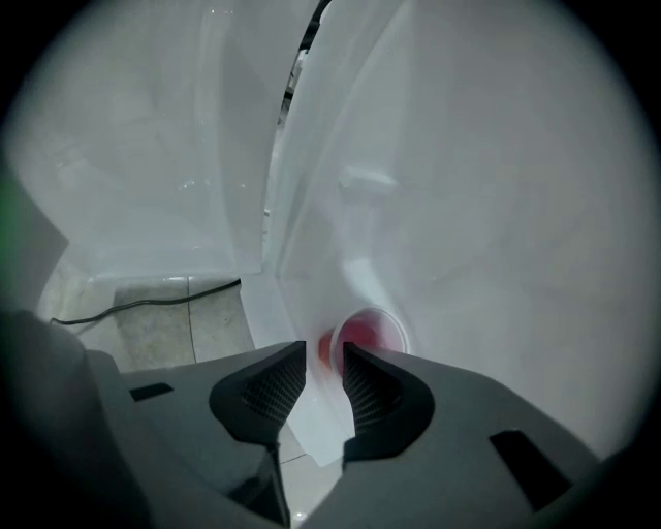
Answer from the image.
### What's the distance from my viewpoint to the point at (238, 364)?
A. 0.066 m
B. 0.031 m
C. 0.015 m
A

